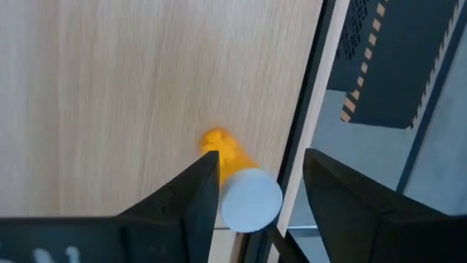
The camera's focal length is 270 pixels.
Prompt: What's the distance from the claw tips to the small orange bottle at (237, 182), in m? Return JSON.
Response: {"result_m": 0.014}

